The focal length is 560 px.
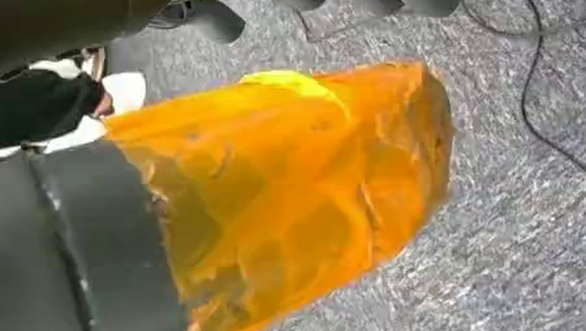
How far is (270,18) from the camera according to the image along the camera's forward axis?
38.77 inches

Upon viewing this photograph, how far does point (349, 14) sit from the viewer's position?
0.835m

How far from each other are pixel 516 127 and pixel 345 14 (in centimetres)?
33.1

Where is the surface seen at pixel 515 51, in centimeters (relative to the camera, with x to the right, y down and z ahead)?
(25.6, -13.1, 62.8)

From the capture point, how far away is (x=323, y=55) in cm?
88.2

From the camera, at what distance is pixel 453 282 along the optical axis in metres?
0.705

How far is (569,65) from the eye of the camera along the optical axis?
57.8cm

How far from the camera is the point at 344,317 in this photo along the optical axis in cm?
85.9

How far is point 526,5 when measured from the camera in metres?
0.613

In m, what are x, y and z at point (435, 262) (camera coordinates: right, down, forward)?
(0.186, 0.126, 0.727)

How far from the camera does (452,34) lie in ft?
2.277

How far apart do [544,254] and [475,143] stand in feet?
0.496

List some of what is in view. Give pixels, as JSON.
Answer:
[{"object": "orange see-through cover", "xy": [297, 181]}]
